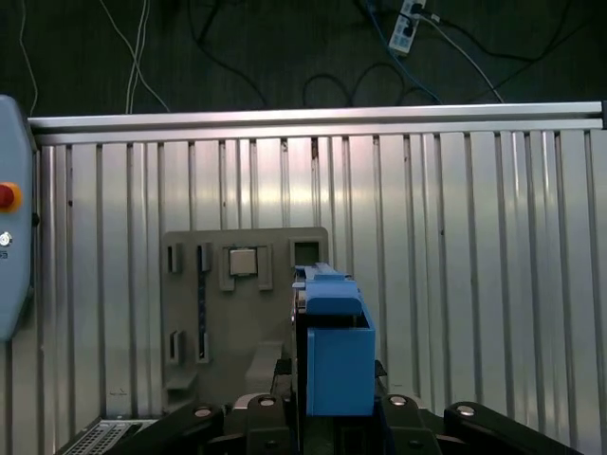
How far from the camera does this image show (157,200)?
0.485m

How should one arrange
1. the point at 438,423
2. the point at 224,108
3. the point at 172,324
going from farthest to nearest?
the point at 224,108, the point at 172,324, the point at 438,423

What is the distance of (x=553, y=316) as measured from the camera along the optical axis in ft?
1.582

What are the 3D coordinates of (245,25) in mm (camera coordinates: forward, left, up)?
(1340, 201, 742)

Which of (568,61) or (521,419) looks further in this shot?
(568,61)

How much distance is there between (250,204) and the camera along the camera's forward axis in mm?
486

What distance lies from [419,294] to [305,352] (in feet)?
1.300

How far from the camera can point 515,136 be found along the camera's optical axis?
1.608 ft

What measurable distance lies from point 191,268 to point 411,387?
1.040 feet

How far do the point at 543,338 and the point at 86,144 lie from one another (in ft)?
2.114

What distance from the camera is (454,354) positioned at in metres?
0.479

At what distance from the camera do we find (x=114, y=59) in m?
1.343

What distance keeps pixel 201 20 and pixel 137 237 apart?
1161 millimetres

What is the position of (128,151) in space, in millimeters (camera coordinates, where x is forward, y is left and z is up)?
(490, 226, 106)

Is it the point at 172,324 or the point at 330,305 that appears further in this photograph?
the point at 172,324

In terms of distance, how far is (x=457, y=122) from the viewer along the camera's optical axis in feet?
1.605

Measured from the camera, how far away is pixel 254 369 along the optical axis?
1.151ft
